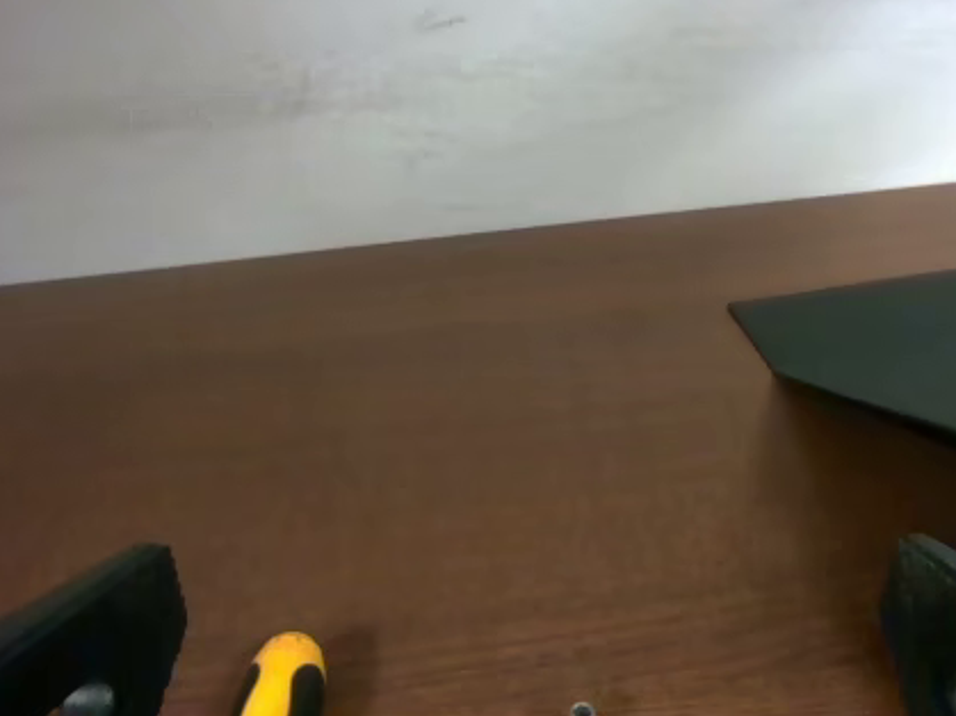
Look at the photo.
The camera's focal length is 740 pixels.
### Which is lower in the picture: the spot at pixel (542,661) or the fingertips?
the spot at pixel (542,661)

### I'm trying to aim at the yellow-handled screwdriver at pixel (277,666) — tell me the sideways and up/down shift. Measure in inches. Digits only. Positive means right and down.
-3.4, 5.6

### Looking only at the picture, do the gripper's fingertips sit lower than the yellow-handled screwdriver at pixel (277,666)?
no

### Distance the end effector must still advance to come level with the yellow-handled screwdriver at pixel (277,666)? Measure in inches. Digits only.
3.9

